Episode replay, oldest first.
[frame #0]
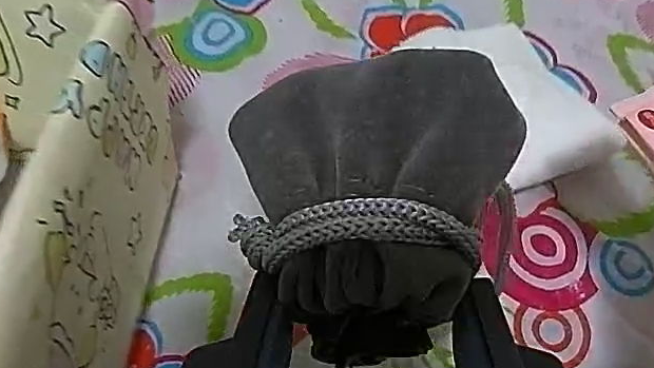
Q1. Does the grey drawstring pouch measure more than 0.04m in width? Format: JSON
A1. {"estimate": true}

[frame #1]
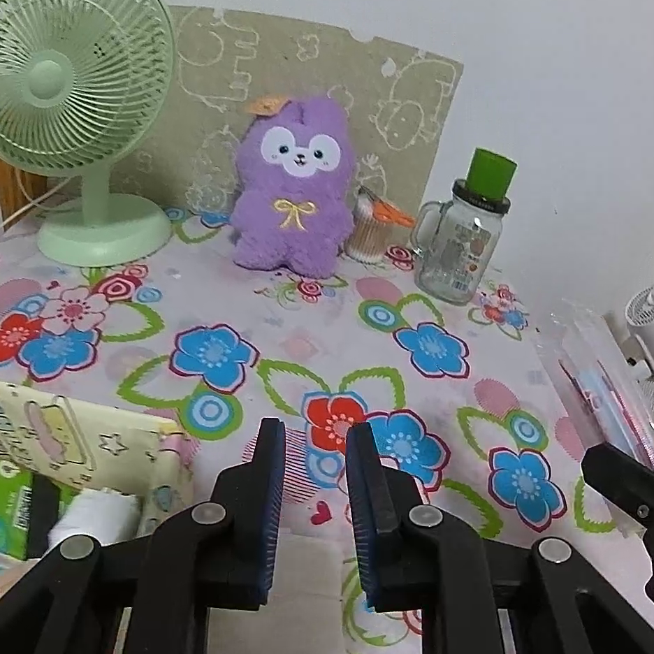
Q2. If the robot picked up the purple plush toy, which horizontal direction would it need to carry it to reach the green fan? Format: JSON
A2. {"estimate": "left"}

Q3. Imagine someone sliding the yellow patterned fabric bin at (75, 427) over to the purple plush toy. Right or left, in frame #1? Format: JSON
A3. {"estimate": "right"}

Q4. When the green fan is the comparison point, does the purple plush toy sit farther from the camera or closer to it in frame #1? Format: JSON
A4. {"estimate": "farther"}

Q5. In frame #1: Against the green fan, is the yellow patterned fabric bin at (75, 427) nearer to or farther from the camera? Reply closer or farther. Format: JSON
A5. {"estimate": "closer"}

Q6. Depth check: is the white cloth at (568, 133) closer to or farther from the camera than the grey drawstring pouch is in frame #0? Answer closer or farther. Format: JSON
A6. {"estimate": "farther"}

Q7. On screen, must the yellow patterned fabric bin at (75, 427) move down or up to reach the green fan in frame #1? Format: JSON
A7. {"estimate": "up"}

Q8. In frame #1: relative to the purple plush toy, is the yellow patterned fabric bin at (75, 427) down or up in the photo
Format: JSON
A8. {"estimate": "down"}

